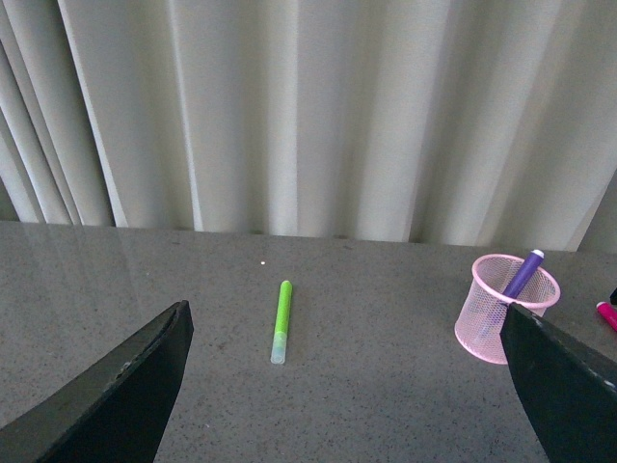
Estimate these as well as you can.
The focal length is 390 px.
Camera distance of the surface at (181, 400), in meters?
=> 0.379 meters
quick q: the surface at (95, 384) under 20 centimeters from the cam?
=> yep
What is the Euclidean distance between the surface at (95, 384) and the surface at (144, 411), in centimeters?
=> 1.4 centimeters
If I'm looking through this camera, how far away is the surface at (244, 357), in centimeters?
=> 42.9 centimeters
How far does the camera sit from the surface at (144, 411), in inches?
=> 3.0 inches
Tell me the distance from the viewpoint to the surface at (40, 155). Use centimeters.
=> 59.0 centimeters
